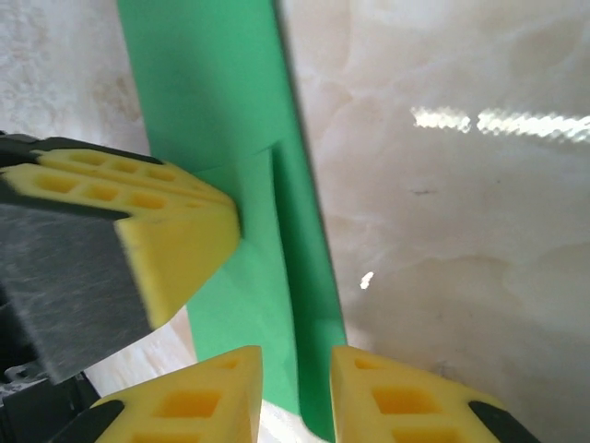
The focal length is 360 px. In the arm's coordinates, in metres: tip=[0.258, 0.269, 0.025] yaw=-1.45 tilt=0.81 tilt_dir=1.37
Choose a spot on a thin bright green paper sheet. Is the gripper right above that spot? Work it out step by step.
Thin bright green paper sheet: pixel (207, 60)
Going straight down, the gripper lands at: (334, 340)
Offset right in the image ≈ -0.051 m
Offset up in the image ≈ 0.082 m
Image right, in the arm's axes = (cos(yaw), sin(yaw)) = (cos(-1.45), sin(-1.45)) = (0.121, -0.993)
Image up, in the arm's axes = (-sin(yaw), cos(yaw)) = (0.993, 0.121)
Move = offset right * image right + offset up * image up = -0.051 * (0.121, -0.993) + 0.082 * (0.993, 0.121) = (0.075, 0.061) m
Target = tip + move = (0.258, 0.269) + (0.075, 0.061) = (0.333, 0.330) m
Distance to move = sqrt(0.075^2 + 0.061^2) = 0.097 m
Lined up (within 0.02 m)? 0.097 >= 0.02, so no
